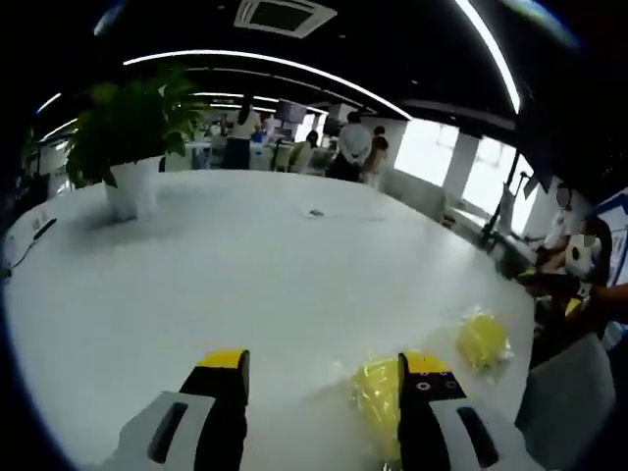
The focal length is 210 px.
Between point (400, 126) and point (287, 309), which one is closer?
point (287, 309)

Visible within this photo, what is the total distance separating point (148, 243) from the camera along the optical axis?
24.7 centimetres

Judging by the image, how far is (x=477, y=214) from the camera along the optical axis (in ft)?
10.096

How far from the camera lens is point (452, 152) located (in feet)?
11.108

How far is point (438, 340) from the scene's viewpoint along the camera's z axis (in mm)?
233

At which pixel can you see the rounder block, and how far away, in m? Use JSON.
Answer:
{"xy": [483, 339], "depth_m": 0.196}

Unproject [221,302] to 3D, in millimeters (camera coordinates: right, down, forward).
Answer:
(-115, 55, 209)

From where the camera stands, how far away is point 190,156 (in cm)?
200.2

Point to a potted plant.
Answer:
(128,137)

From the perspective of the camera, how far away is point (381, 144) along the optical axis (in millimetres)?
2694

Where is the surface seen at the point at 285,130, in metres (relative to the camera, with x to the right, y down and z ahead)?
(-0.589, -1.844, 2.692)

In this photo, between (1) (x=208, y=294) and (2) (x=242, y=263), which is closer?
(1) (x=208, y=294)

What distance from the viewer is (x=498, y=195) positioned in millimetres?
2757

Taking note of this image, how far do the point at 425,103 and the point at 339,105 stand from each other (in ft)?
8.037

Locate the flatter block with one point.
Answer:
[376, 392]

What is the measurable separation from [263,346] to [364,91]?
176.63 inches

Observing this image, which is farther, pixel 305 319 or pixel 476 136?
pixel 476 136

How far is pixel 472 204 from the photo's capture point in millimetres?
3156

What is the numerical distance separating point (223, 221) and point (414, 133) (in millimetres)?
5132

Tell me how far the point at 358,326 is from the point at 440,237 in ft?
1.949
